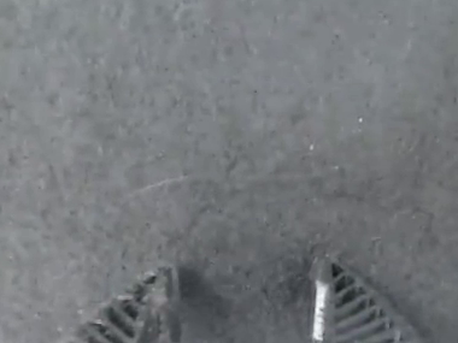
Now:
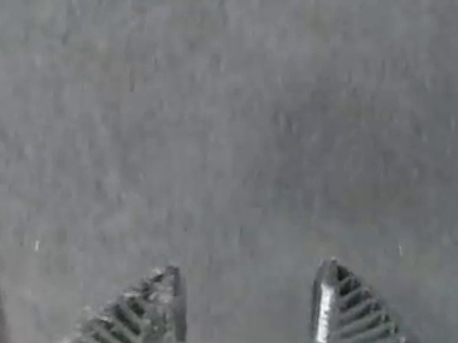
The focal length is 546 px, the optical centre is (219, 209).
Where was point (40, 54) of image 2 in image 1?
[15, 231]
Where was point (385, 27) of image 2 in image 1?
[426, 209]
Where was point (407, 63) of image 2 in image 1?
[454, 251]
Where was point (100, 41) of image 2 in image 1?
[88, 218]
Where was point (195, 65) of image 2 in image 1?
[200, 247]
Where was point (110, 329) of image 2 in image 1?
on the gripper
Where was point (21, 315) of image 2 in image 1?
out of view
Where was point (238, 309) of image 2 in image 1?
out of view
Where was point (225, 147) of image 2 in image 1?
[235, 341]
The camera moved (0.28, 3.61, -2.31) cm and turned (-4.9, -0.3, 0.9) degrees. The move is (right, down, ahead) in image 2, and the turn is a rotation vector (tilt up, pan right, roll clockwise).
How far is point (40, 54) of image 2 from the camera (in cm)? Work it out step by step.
Match in image 1: (15, 231)
Lens distortion: small
Without the rotation = (15, 231) rotated by (4.9, 0.3, -0.9) degrees = (18, 187)
Shift in y = 187 - 54 = 133 px
Pixels from centre = 187 - 209 = -22 px
Depth = (focal length * move down - pixels from centre * move ahead) / shift = (546 * 3.61 - (-22) * (-2.31)) / 133 = (1971.06 - 50.82) / 133 = 1920.24 / 133 = 14.4 cm
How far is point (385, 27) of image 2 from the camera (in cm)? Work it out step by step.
Match in image 1: (426, 209)
Lens distortion: small
Without the rotation = (426, 209) rotated by (4.9, 0.3, -0.9) degrees = (430, 159)
Shift in y = 159 - 27 = 132 px
Pixels from centre = 159 - 209 = -50 px
Depth = (focal length * move down - pixels from centre * move ahead) / shift = (546 * 3.61 - (-50) * (-2.31)) / 132 = (1971.06 - 115.5) / 132 = 1855.56 / 132 = 14.1 cm
